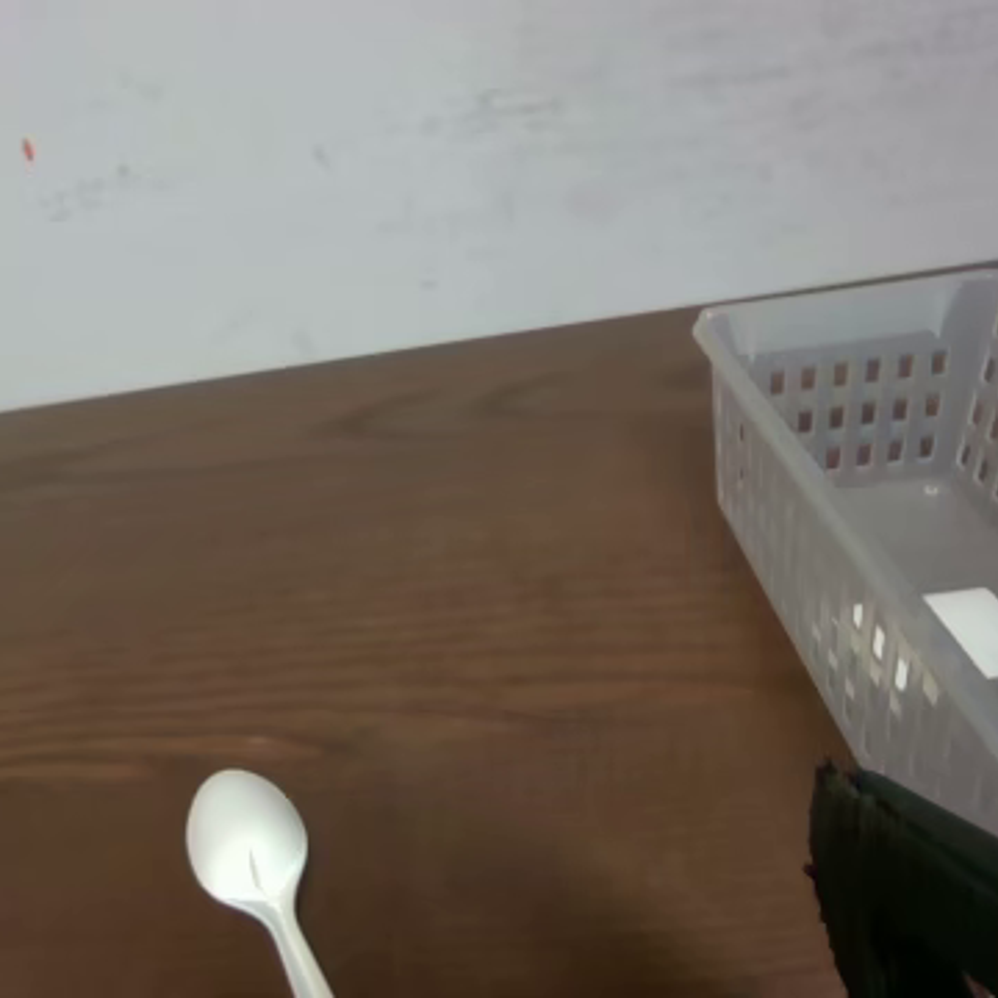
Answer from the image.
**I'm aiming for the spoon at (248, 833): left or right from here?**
left

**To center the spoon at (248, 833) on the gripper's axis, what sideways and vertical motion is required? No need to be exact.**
left 4 cm, down 15 cm

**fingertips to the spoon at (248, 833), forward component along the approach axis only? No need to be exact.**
around 14 cm

